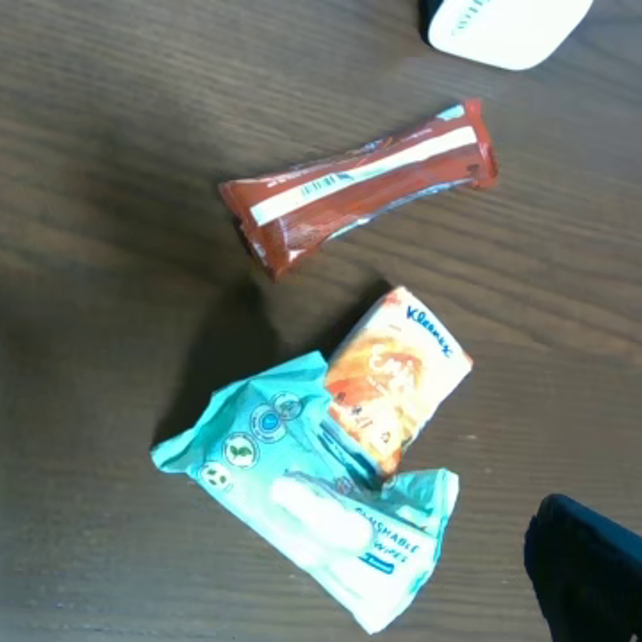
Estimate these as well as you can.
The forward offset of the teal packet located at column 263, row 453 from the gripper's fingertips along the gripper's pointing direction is 9.7 cm.
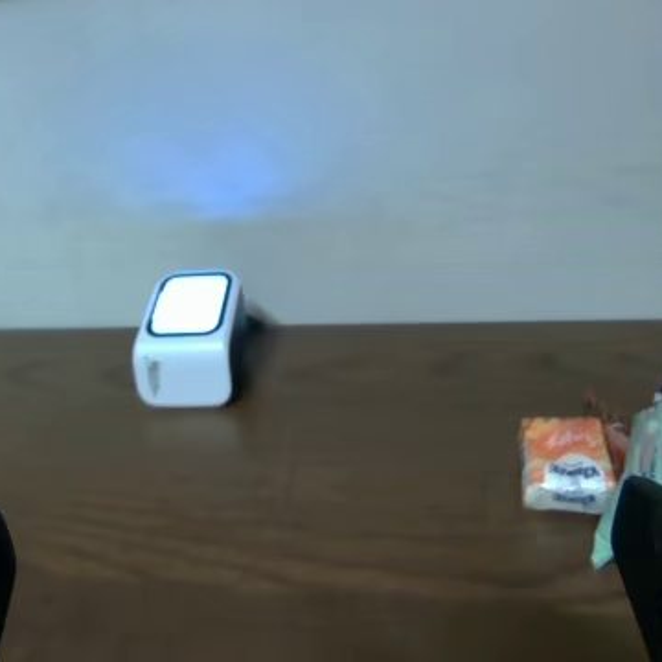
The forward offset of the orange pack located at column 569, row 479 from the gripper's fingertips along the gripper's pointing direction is 23.2 cm.
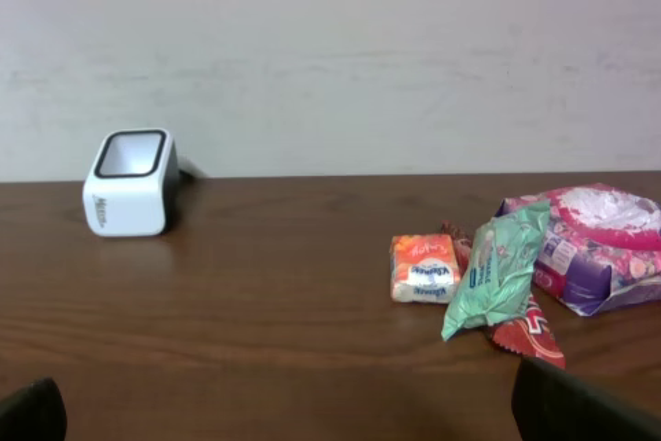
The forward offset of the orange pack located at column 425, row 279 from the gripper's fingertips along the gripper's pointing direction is 24.6 cm.
